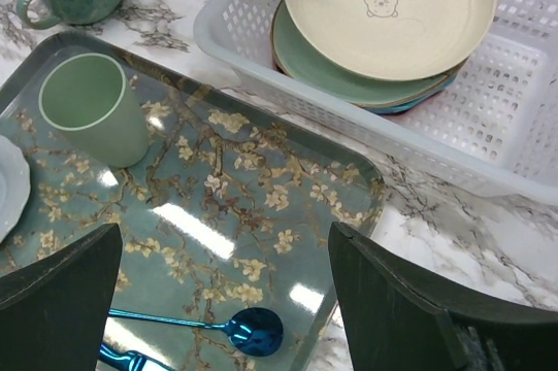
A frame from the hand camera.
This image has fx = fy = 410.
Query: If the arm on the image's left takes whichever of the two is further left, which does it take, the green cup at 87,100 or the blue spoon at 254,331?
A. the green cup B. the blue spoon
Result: A.
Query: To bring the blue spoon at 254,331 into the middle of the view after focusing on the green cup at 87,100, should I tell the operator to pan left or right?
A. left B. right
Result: B.
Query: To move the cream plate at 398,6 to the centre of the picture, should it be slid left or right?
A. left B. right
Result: A.
